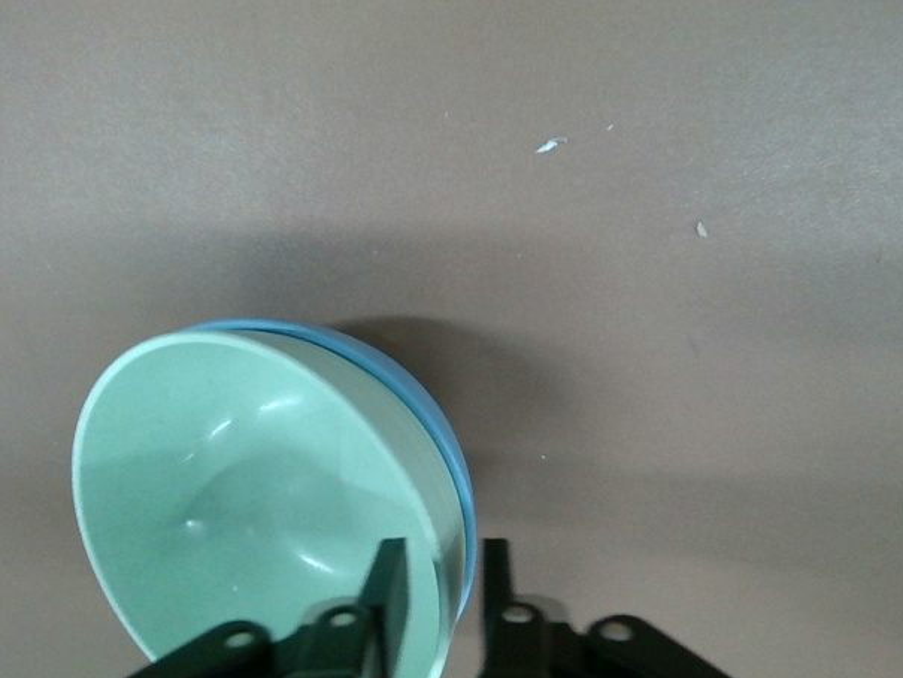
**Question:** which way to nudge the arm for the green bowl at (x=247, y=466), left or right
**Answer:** left

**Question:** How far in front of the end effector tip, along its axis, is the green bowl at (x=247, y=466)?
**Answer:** ~0.058 m

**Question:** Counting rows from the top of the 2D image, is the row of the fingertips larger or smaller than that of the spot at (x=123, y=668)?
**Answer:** smaller

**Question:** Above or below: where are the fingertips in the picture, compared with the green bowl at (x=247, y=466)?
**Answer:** below

